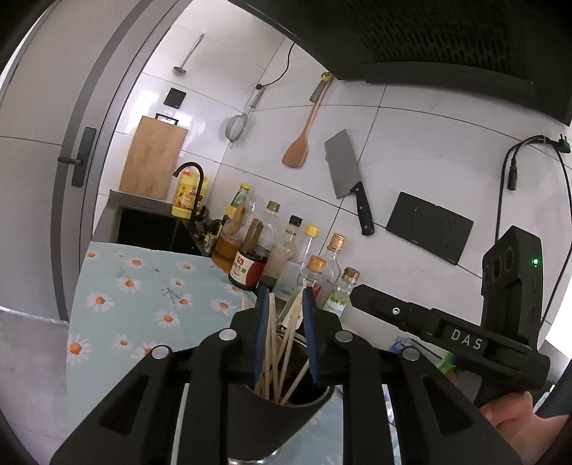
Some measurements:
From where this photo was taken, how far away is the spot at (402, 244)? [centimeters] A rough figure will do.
40
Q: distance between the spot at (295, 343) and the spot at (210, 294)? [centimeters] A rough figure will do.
35
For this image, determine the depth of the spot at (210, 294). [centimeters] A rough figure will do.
51
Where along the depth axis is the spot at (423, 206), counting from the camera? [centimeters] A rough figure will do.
37
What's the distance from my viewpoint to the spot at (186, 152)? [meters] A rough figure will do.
0.94
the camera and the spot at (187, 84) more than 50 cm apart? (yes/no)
Yes.
